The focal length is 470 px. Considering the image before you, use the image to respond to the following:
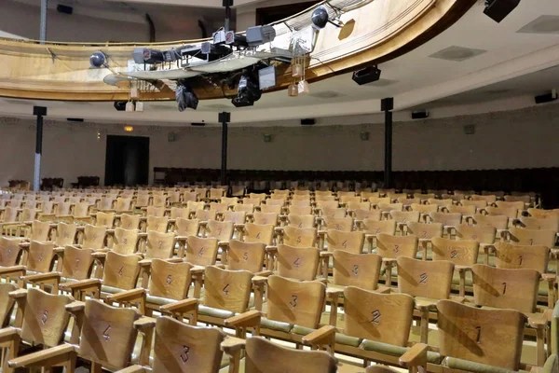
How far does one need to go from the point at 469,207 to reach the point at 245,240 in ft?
9.52

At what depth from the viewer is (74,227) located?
5148 millimetres

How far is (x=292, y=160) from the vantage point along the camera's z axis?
1477 cm

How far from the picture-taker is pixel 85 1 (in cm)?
1473

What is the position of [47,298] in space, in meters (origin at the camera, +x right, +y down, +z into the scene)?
(-1.27, 0.62, 2.60)

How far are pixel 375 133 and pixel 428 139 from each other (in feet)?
4.88

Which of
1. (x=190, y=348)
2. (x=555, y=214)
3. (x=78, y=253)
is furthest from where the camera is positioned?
(x=555, y=214)

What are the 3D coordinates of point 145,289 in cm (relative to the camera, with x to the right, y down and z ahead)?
(-97, 75, 343)

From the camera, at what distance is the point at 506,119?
443 inches

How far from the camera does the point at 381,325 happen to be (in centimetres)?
251

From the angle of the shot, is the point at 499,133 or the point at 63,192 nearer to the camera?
the point at 63,192

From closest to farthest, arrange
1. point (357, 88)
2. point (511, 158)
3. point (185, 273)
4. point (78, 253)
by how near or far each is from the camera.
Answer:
point (185, 273)
point (78, 253)
point (357, 88)
point (511, 158)

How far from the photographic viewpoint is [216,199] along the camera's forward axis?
30.7 ft

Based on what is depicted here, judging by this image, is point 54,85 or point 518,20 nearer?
point 518,20

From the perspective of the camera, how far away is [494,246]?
413cm

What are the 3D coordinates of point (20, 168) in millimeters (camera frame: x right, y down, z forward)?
(-7840, -549, 14297)

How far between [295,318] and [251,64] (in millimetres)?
6071

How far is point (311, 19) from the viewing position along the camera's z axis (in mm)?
7230

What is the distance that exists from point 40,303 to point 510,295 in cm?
274

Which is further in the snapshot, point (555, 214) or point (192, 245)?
point (555, 214)

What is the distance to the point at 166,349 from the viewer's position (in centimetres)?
214

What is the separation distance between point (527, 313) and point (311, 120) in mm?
11212

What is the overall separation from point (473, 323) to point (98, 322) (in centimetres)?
186
